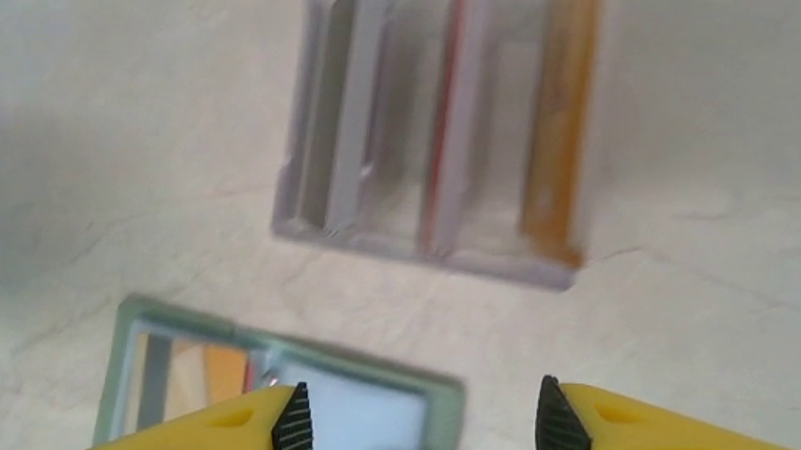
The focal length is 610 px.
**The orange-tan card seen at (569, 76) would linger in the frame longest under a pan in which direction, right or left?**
right

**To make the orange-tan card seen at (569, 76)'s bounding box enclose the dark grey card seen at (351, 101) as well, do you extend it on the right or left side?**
left

